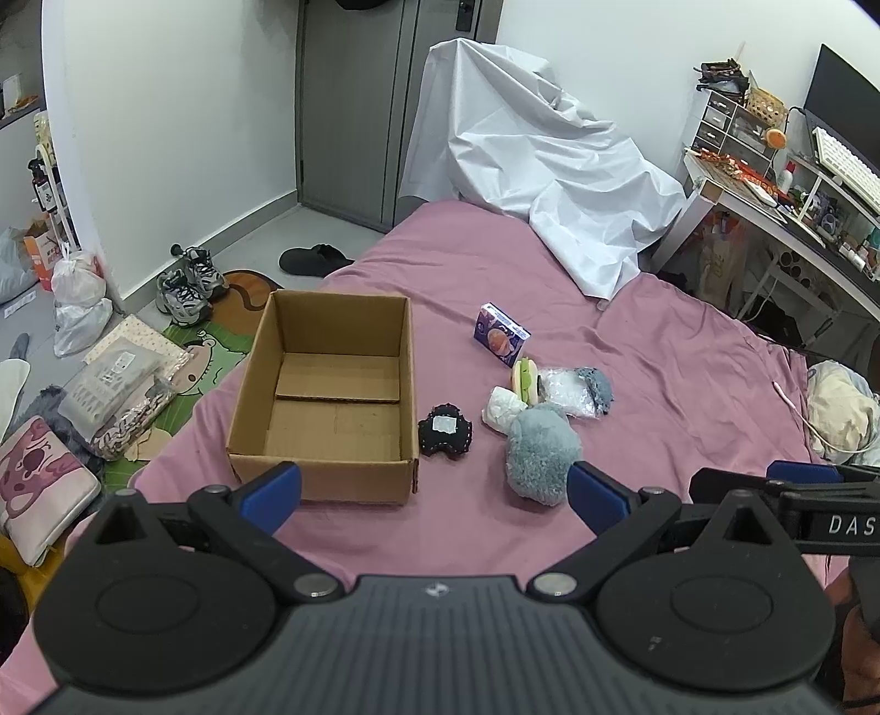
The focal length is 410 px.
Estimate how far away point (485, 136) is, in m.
0.744
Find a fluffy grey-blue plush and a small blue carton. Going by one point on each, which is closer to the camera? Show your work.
Fluffy grey-blue plush: pixel (542, 443), depth ≈ 34.6 cm
Small blue carton: pixel (496, 329), depth ≈ 49.3 cm
Comparison: 34.6 < 49.3
Closer: fluffy grey-blue plush
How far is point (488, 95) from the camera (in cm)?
74.7
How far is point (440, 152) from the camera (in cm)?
84.2
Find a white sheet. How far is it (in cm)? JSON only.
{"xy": [499, 137], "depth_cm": 76.4}
